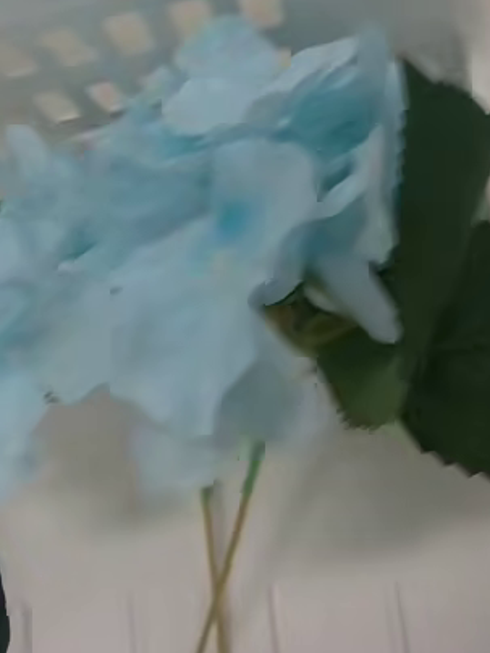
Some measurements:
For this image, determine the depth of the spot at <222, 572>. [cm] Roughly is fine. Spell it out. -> twenty-eight centimetres
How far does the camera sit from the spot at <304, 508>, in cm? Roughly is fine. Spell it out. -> twenty-seven centimetres
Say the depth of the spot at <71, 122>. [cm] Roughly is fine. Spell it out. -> twenty-nine centimetres
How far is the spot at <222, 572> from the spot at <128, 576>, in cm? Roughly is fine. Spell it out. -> four centimetres
